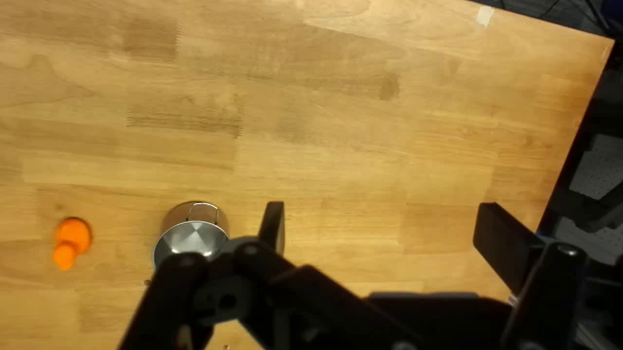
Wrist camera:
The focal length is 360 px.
From the camera, how far is the spot at pixel (387, 105)?
[A] 505 mm
[B] 318 mm

A

Is the spot at pixel (162, 26) in excess of 500 mm from the lens?
[A] Yes
[B] No

B

Compare the spot at pixel (272, 223) with the spot at pixel (574, 73): which one is closer to the camera?
[A] the spot at pixel (272, 223)
[B] the spot at pixel (574, 73)

A

what is distance between the spot at pixel (402, 48) and the spot at pixel (387, 105)
[A] 77 mm
[B] 269 mm
[C] 144 mm

A

More than 1000 mm between the camera and the spot at pixel (398, 115)?
[A] Yes
[B] No

B

camera to the spot at pixel (16, 289) distance pls
[A] 459 mm
[B] 877 mm
[C] 1677 mm
[D] 3207 mm

A

Estimate the distance that separates the spot at pixel (272, 223) and the spot at pixel (16, 289).
[A] 234 mm
[B] 505 mm
[C] 2346 mm
[D] 1089 mm

B

